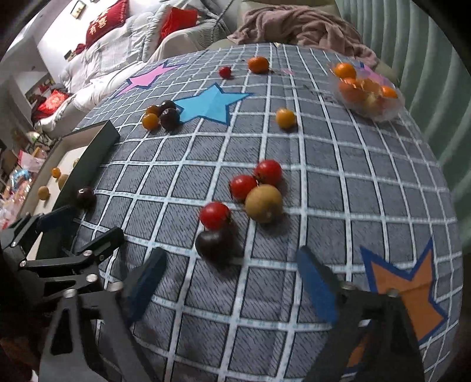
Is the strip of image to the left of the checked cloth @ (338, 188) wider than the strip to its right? Yes.
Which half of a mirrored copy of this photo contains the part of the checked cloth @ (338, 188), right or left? Left.
